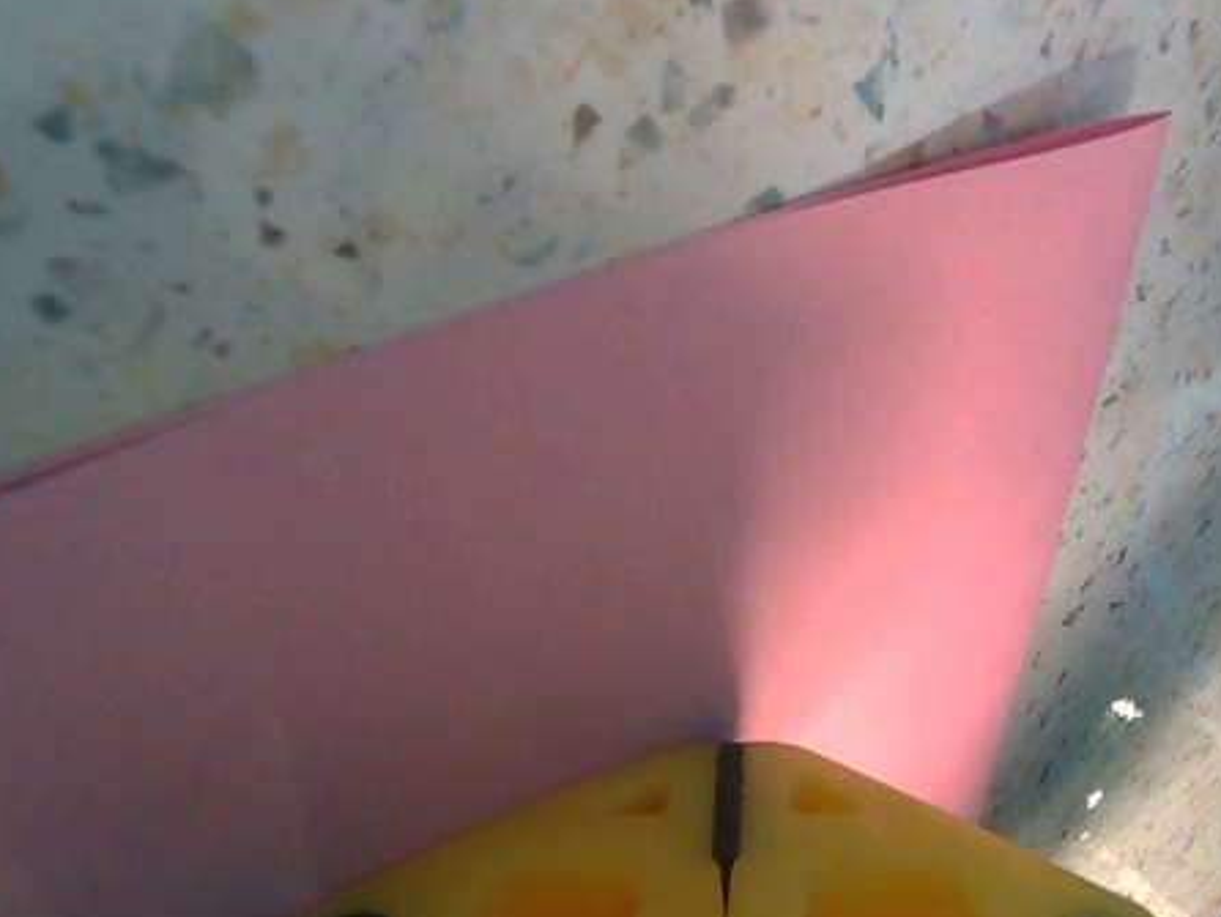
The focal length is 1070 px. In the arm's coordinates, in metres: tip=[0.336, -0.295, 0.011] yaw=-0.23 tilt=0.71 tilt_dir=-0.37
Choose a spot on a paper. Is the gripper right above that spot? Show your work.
Paper: at (524, 578)
Where the gripper would land: (711, 785)
Error right in the image ≈ -0.015 m
Error up in the image ≈ 0.033 m
Image right, in the arm's axes = (cos(yaw), sin(yaw)) = (cos(-0.23), sin(-0.23)) = (0.974, -0.228)
Image up, in the arm's axes = (-sin(yaw), cos(yaw)) = (0.228, 0.974)
Move = error right * image right + error up * image up = -0.015 * (0.974, -0.228) + 0.033 * (0.228, 0.974) = (-0.007, 0.036) m
New position = tip + move = (0.336, -0.295) + (-0.007, 0.036) = (0.329, -0.259) m
Distance to move = sqrt((-0.007)^2 + 0.036^2) = 0.037 m
Lined up (within 0.02 m)? 0.037 >= 0.02, so no
